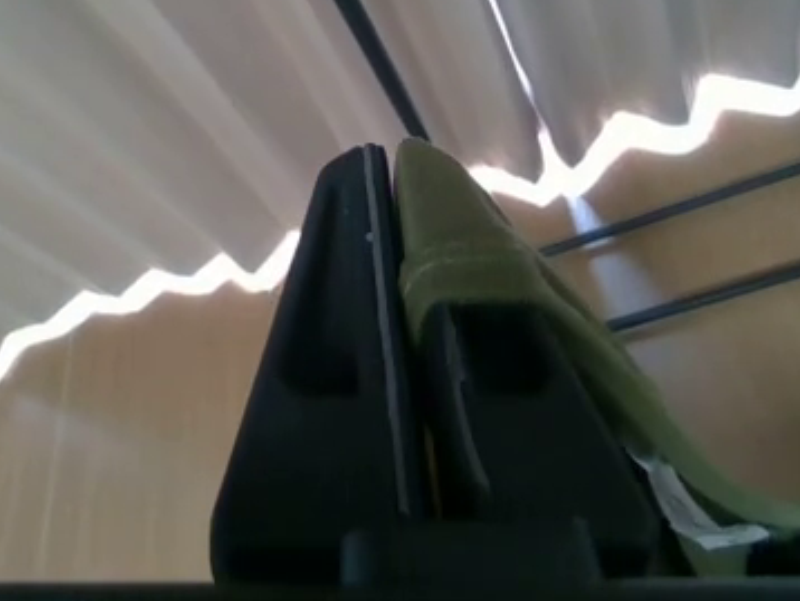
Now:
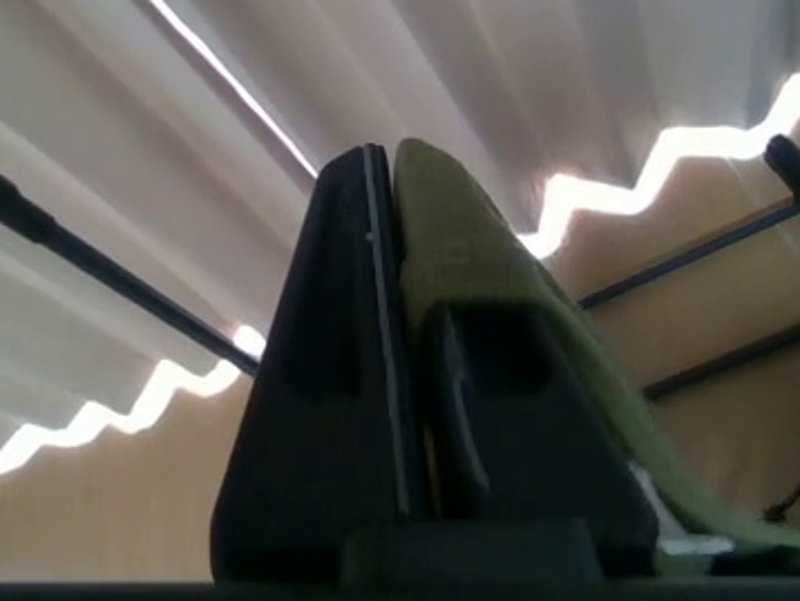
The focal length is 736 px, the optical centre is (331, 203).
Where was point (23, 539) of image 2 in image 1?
[141, 374]
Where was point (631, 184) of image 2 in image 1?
[790, 84]
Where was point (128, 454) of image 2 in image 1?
[249, 311]
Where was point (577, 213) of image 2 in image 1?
[726, 112]
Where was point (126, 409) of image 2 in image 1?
[252, 268]
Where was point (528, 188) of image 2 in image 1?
[687, 80]
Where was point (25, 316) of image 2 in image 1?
[191, 143]
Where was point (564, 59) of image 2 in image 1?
out of view
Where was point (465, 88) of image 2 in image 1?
out of view
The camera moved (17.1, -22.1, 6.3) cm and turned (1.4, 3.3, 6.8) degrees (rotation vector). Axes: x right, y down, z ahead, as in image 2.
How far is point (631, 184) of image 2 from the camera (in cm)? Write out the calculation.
In image 1: (790, 84)
Lens distortion: small
With the camera's turn undone = (790, 84) rotated by (-1.4, -3.3, -6.8) degrees = (716, 57)
Disparity in y = 57 - 184 = -127 px
Pixels from centre = 57 - 203 = -146 px
Depth = (focal length * move down - pixels from centre * move ahead) / disparity = (736 * (-22.1) - (-146) * 6.3) / (-127) = (-16265.6 - (-919.8)) / (-127) = -15345.8 / (-127) = 120.8 cm
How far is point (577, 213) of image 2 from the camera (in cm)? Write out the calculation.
In image 1: (726, 112)
Lens distortion: small
With the camera's turn undone = (726, 112) rotated by (-1.4, -3.3, -6.8) degrees = (660, 90)
Disparity in y = 90 - 213 = -123 px
Pixels from centre = 90 - 203 = -113 px
Depth = (focal length * move down - pixels from centre * move ahead) / disparity = (736 * (-22.1) - (-113) * 6.3) / (-123) = (-16265.6 - (-711.9)) / (-123) = -15553.7 / (-123) = 126.5 cm
